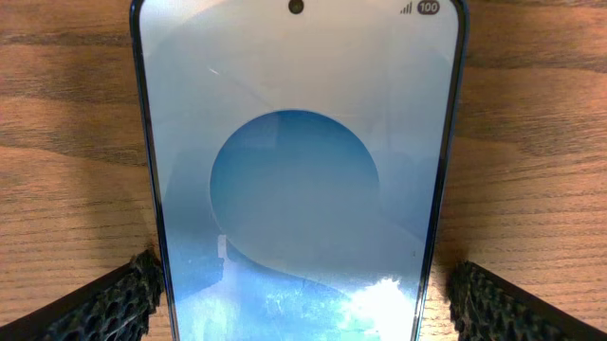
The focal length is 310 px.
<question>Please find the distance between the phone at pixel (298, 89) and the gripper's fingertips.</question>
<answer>Approx. 2.3 in.</answer>
